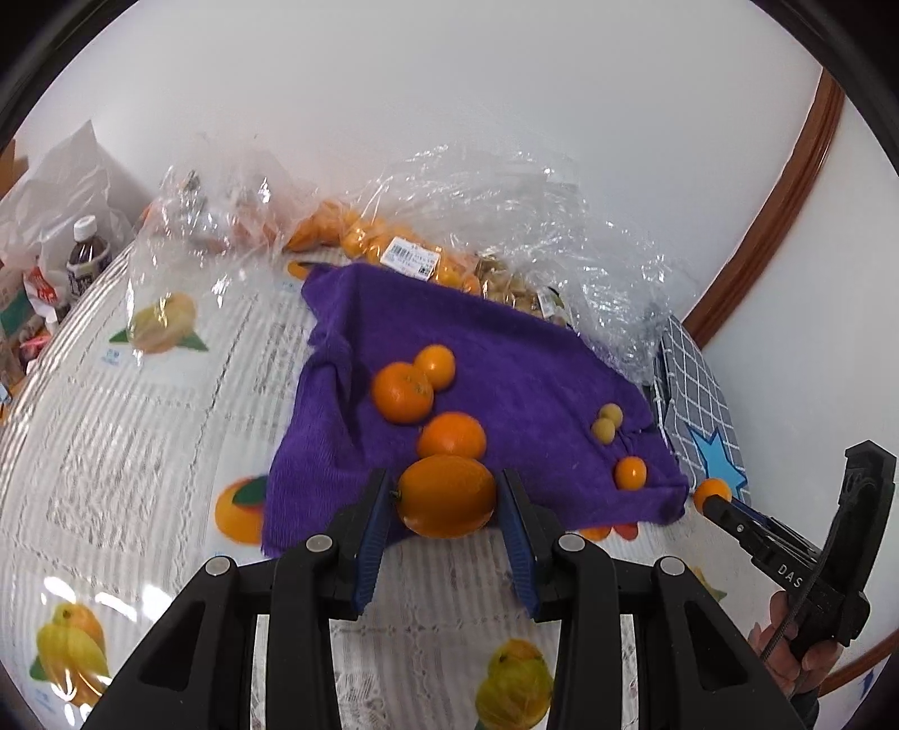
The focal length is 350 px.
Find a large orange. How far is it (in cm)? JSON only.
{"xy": [457, 434], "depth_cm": 19.9}
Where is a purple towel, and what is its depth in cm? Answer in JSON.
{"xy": [535, 386], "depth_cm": 33.1}
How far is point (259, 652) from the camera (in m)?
0.107
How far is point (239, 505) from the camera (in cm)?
15.3
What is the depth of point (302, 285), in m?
0.293
